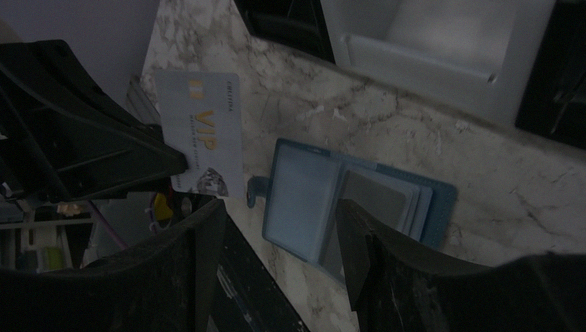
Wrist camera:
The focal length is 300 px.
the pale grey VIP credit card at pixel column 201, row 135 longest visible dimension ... 8 cm.
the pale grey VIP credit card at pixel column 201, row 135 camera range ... 19 cm.
